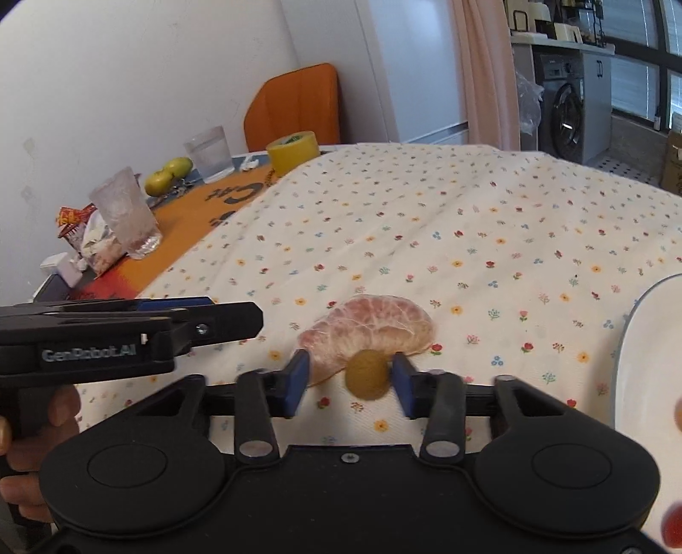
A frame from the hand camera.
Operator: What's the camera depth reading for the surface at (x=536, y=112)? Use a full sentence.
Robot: The distance between the lens and the surface at (x=536, y=112) is 1066 mm.
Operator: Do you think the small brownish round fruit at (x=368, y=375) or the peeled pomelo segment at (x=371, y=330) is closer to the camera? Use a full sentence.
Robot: Of the small brownish round fruit at (x=368, y=375) and the peeled pomelo segment at (x=371, y=330), the lower depth value goes to the small brownish round fruit.
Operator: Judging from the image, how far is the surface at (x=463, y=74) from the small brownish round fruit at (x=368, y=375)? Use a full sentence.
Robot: The Euclidean distance from the surface at (x=463, y=74) to the small brownish round fruit at (x=368, y=375) measures 1098 mm.
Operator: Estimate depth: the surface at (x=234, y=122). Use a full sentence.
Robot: Looking through the camera, the surface at (x=234, y=122) is about 1092 mm away.
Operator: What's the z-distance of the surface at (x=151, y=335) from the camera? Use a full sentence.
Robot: The image puts the surface at (x=151, y=335) at a depth of 96 mm.
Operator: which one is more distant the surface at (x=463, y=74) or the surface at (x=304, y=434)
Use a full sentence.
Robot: Of the surface at (x=463, y=74) and the surface at (x=304, y=434), the camera is farther from the surface at (x=463, y=74).
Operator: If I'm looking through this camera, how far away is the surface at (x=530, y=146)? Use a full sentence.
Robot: The camera is separated from the surface at (x=530, y=146) by 1199 mm.
